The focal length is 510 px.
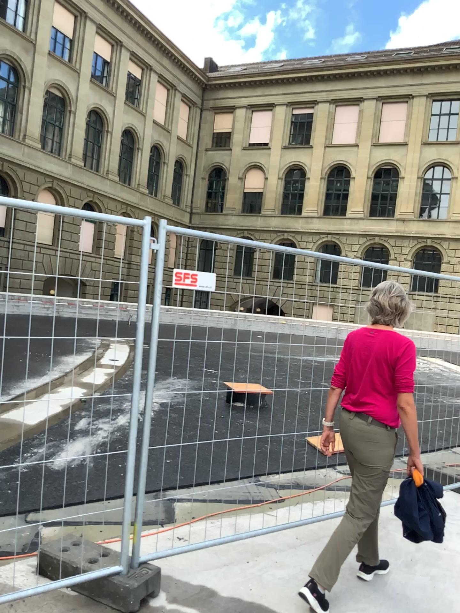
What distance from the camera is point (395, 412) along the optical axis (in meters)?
2.71

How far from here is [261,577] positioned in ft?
9.63

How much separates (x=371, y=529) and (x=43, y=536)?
6.10ft

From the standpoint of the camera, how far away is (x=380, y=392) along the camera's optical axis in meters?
2.76

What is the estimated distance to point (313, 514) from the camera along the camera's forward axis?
12.4ft

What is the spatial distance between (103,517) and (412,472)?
2076 mm

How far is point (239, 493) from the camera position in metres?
4.16

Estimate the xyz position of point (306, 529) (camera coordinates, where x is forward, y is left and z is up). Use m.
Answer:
(3.52, -0.52, -1.56)

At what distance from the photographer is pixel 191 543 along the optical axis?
3.16 metres

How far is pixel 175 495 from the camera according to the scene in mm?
3930

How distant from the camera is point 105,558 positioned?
2758 millimetres

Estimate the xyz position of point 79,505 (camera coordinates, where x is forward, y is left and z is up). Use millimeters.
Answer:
(3541, 1060, -1400)

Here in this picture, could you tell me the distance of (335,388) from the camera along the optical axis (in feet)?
9.96

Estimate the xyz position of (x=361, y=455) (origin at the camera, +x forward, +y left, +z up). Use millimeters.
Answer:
(2734, -705, -810)
